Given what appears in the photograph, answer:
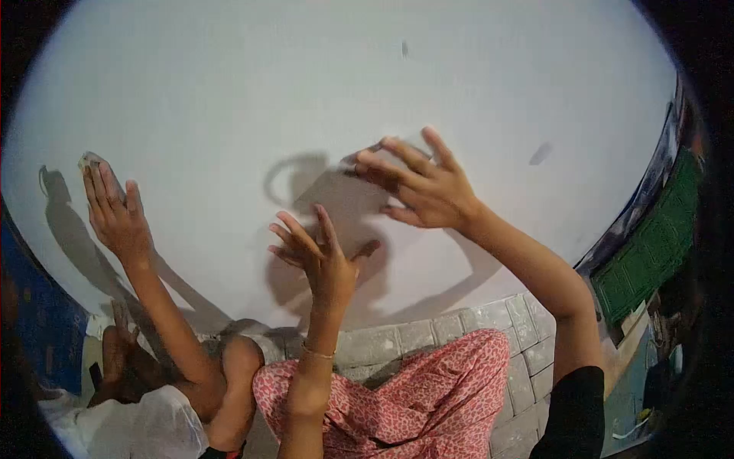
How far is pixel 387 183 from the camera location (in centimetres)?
25.8

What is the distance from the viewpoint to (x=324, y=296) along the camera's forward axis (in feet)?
1.06

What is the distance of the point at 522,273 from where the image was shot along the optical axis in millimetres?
251

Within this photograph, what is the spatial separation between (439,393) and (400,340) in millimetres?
224

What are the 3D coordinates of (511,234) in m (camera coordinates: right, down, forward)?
(0.202, 0.003, 0.253)

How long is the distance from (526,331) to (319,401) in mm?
794

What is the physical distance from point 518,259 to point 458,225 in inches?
3.89

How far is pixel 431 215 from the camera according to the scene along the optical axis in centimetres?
27.8

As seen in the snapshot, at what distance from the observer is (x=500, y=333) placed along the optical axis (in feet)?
1.52

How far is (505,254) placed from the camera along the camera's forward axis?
0.856 ft

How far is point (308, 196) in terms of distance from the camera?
10.61 inches

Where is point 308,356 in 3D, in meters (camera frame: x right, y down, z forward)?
(-0.068, 0.188, 0.313)

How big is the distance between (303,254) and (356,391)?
0.33 m

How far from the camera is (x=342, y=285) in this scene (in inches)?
12.81

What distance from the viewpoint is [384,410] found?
1.309 ft

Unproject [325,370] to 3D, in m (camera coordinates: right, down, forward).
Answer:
(-0.043, 0.215, 0.316)

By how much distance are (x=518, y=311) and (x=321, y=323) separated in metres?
0.78

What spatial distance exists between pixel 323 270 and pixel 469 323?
59.9 cm
